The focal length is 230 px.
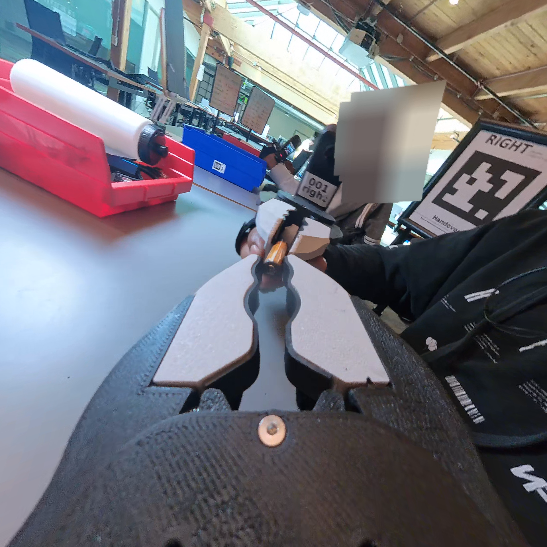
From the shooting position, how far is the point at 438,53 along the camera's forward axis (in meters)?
3.758

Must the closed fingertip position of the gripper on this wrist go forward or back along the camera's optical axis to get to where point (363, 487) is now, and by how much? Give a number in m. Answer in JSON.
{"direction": "back", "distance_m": 0.102}

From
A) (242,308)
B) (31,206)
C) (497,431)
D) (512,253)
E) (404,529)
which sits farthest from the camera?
(512,253)

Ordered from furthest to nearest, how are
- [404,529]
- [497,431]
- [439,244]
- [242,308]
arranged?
[439,244] → [497,431] → [242,308] → [404,529]

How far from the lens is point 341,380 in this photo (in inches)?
2.52

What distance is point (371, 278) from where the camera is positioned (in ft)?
1.392

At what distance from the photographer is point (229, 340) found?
0.075 meters

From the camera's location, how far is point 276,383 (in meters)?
0.220

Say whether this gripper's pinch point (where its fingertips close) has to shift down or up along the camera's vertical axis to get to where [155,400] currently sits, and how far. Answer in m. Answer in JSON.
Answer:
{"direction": "down", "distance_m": 0.042}

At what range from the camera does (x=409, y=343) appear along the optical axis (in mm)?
318

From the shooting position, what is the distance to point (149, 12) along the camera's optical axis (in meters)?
4.491

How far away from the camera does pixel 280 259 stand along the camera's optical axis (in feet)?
0.465

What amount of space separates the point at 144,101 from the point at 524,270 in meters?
5.287

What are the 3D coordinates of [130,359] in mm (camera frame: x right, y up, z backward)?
(-43, -26, -69)

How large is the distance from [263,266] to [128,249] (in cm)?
22.5

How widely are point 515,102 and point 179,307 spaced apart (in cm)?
654.4

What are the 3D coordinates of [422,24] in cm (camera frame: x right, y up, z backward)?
(237.7, 399.0, -367.1)

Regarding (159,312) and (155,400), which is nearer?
(155,400)

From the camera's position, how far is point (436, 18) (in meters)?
3.458

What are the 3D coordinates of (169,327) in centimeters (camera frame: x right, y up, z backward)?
(-3.6, -1.9, -8.0)

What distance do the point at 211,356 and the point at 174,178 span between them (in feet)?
1.401

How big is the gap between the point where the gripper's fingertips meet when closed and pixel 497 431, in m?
0.255

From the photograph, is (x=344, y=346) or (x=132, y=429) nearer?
(x=132, y=429)

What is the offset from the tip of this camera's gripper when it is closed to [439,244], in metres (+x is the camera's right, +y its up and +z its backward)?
(0.283, 0.040, -0.248)

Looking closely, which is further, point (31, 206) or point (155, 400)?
point (31, 206)

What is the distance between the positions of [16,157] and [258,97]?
2.390m

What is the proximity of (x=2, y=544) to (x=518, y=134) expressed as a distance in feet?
3.051
